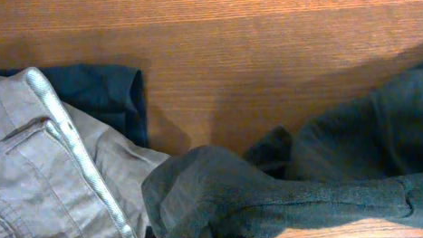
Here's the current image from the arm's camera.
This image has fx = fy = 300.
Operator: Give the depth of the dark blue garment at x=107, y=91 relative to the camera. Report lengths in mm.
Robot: Approximately 336 millimeters.
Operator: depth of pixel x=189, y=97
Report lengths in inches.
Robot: Approximately 13.4 inches.
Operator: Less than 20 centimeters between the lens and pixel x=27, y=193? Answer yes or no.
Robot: No.
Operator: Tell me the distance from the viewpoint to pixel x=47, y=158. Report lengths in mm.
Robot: Approximately 293 millimeters.
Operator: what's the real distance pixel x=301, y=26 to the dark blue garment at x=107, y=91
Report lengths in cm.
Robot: Approximately 23.0 centimeters.
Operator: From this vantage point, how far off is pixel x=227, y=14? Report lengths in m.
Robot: Approximately 0.341 meters.
